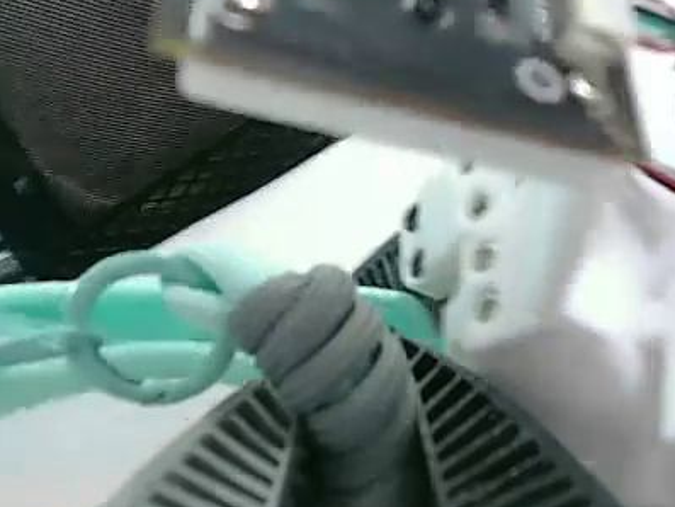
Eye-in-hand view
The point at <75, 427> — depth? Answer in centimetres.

Its depth is about 36.3 centimetres.

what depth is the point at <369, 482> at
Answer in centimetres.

Estimated at 10.4 centimetres.

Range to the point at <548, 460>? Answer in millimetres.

I'd estimate 95 millimetres.

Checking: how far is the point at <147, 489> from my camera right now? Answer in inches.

Around 3.7 inches.

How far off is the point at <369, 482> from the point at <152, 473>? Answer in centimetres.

It's about 2.8 centimetres.

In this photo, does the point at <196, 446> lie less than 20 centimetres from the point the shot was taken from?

Yes.

